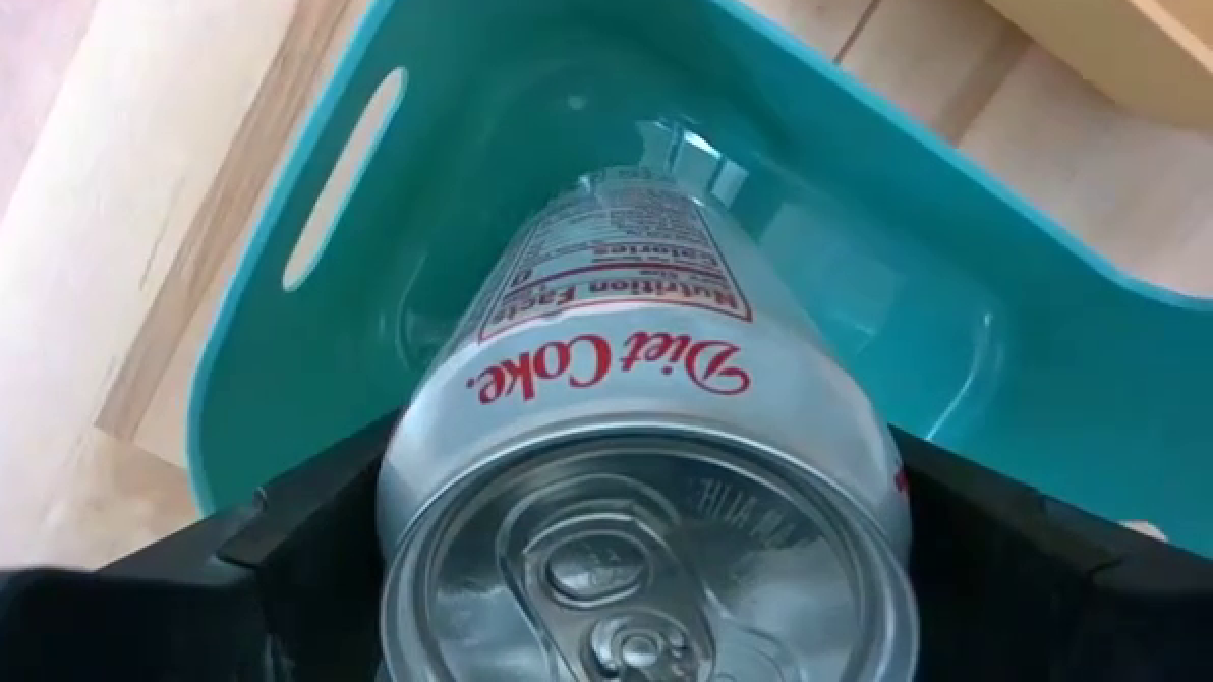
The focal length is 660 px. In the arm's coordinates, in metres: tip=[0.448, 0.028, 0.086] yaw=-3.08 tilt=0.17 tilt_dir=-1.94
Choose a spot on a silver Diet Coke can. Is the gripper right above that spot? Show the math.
Silver Diet Coke can: pixel (646, 512)
Where the gripper would land: (628, 437)
Gap right in the image: about -0.004 m
Gap up in the image: about 0.008 m, ignoring height (the point only appears below the landing spot because of the viewpoint)
Image right, in the arm's axes = (cos(yaw), sin(yaw)) = (cos(-3.08), sin(-3.08)) = (-0.998, -0.062)
Image up, in the arm's axes = (-sin(yaw), cos(yaw)) = (0.062, -0.998)
Move = gap right * image right + gap up * image up = -0.004 * (-0.998, -0.062) + 0.008 * (0.062, -0.998) = (0.004, -0.008) m
Target = tip + move = (0.448, 0.028) + (0.004, -0.008) = (0.452, 0.020) m
Distance to move = sqrt(0.004^2 + (-0.008)^2) = 0.009 m
Lined up (within 0.02 m)? 0.009 < 0.02, so yes
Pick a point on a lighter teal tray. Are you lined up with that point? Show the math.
Lighter teal tray: pixel (583, 60)
Where the gripper would land: (628, 437)
Gap right in the image: about 0.000 m
Gap up in the image: about 0.074 m
Image right, in the arm's axes = (cos(yaw), sin(yaw)) = (cos(-3.08), sin(-3.08)) = (-0.998, -0.062)
Image up, in the arm's axes = (-sin(yaw), cos(yaw)) = (0.062, -0.998)
Move = gap right * image right + gap up * image up = 0.000 * (-0.998, -0.062) + 0.074 * (0.062, -0.998) = (0.005, -0.074) m
Target = tip + move = (0.448, 0.028) + (0.005, -0.074) = (0.453, -0.046) m
Distance to move = sqrt(0.005^2 + (-0.074)^2) = 0.074 m
Lined up (within 0.02 m)? 0.074 >= 0.02, so no
